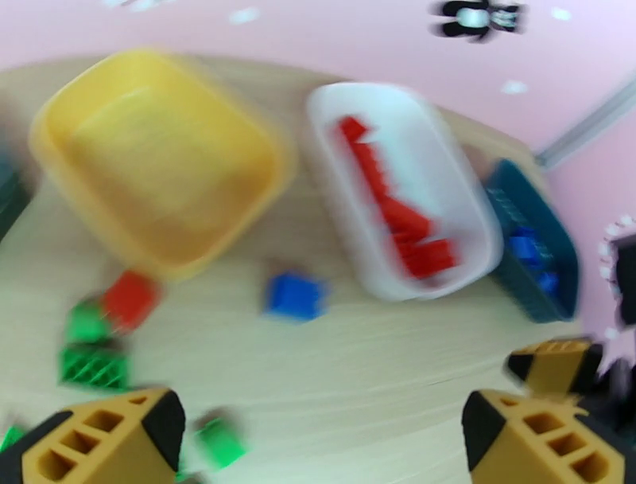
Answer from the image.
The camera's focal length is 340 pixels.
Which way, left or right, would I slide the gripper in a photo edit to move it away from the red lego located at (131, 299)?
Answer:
right
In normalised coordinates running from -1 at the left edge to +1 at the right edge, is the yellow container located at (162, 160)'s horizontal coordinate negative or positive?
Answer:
negative
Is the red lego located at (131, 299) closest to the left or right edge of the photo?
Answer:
left
